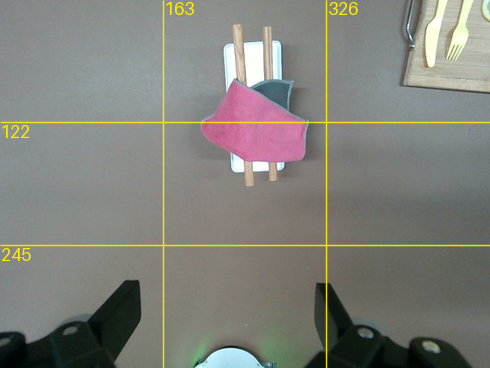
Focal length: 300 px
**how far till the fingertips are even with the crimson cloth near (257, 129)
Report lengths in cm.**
Roughly 31.2 cm

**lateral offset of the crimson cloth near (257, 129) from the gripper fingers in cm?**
Right by 2.6 cm

